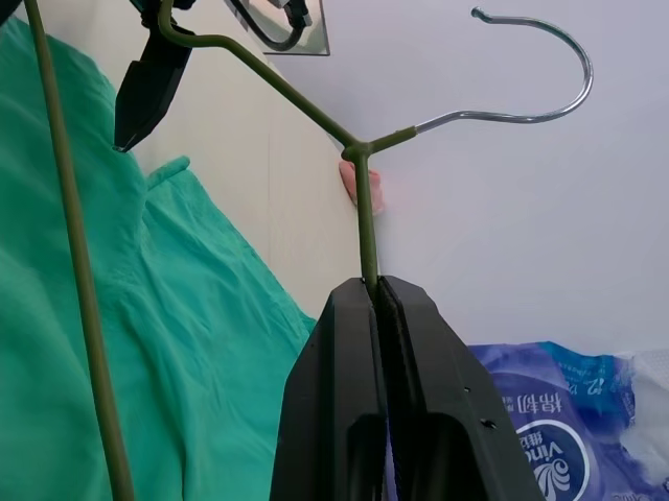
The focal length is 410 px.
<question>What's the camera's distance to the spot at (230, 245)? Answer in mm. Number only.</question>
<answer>383</answer>
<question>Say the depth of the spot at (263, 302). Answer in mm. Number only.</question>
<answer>395</answer>
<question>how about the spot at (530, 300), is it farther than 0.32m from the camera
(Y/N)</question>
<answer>Y</answer>
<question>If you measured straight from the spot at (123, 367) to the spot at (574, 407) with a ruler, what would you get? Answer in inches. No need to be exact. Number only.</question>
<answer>21</answer>
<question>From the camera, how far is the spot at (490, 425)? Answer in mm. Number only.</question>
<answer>61</answer>
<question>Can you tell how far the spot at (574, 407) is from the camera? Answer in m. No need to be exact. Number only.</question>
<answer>0.53</answer>
